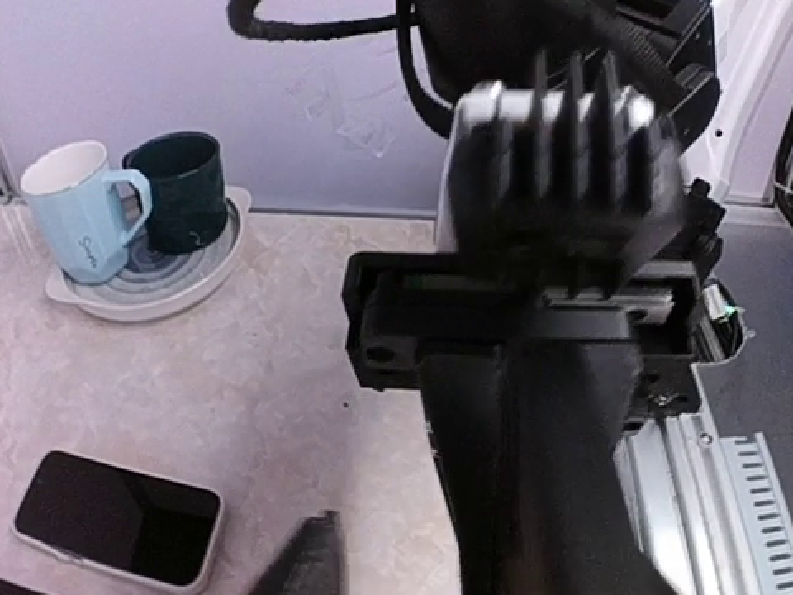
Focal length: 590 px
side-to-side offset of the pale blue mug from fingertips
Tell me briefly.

From here, 0.300 m to the left.

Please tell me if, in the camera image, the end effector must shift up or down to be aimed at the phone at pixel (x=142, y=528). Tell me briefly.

Down, as the camera sees it.

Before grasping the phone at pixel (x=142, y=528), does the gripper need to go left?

yes

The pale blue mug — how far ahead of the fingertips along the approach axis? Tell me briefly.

About 0.313 m.

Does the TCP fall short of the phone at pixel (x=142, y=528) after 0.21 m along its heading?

no

